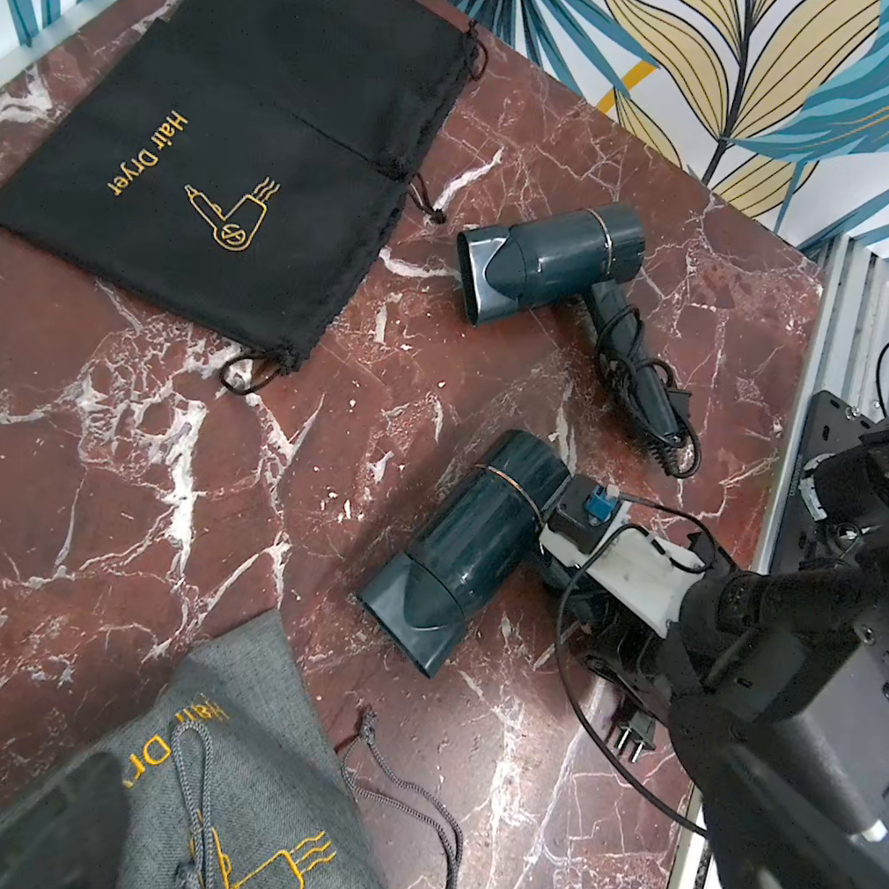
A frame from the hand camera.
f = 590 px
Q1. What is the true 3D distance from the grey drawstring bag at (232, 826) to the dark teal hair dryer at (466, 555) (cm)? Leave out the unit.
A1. 18.3

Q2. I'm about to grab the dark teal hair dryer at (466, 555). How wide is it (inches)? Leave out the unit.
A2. 2.3

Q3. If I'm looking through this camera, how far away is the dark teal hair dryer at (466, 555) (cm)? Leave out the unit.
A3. 37.4

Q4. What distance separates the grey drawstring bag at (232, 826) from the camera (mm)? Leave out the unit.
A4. 288

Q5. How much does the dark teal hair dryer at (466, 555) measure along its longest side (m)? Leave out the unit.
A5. 0.157

